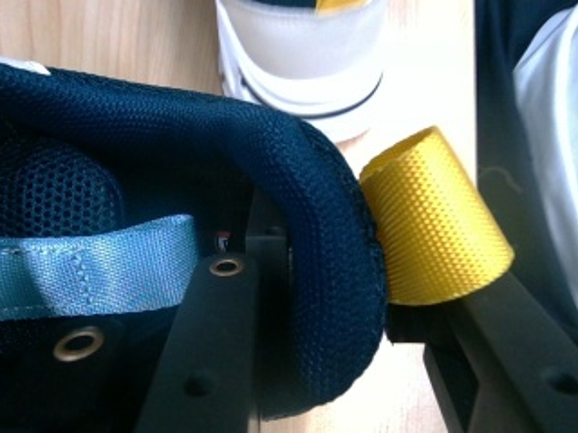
From the viewpoint of this photo, the point at x=322, y=188 is eight centimetres away.
The point at x=271, y=248 has a depth from the camera of eight centimetres.
The point at x=331, y=345 appears at a camera distance of seven centimetres.
Checking the point at x=208, y=67 against the point at x=311, y=296, the farther from the camera turns out to be the point at x=208, y=67.
